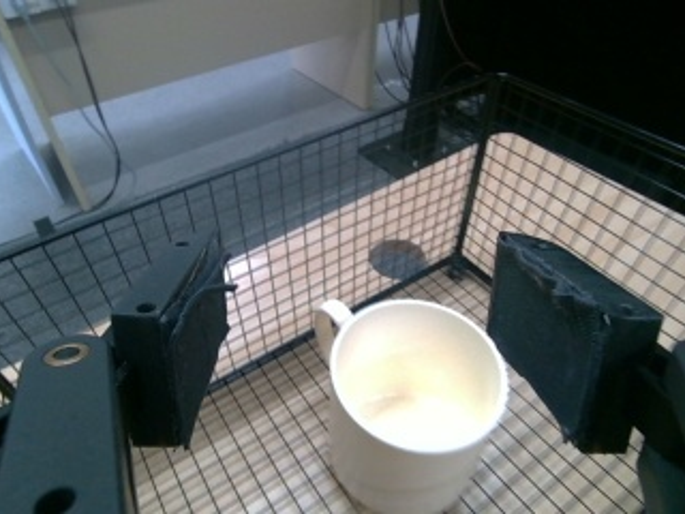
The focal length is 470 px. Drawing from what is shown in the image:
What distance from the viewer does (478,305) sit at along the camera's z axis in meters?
0.37

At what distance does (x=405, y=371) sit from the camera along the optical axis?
27.3 centimetres

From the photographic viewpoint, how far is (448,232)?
429 mm

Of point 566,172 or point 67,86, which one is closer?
point 566,172

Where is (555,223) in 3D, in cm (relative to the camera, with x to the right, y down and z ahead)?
(19.7, -3.1, 44.3)

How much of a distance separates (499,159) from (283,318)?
12.15 inches

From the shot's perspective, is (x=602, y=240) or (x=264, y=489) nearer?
(x=264, y=489)

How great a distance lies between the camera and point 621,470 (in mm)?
285

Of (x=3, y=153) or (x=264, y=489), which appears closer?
(x=264, y=489)

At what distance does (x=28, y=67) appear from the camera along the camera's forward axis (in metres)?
1.12

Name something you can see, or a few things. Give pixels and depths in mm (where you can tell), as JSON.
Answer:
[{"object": "black wire basket", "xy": [309, 215]}, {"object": "white mug", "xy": [416, 403]}, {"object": "small dark round disc", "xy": [399, 258], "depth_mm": 405}]

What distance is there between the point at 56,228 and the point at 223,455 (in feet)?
4.57

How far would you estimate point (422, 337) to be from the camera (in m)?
0.26

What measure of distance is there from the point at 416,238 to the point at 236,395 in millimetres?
209

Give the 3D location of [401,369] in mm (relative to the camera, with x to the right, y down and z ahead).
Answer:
(34, 65, 272)

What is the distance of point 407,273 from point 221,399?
0.18 m

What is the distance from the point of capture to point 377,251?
0.41 meters

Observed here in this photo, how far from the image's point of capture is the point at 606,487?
0.28m
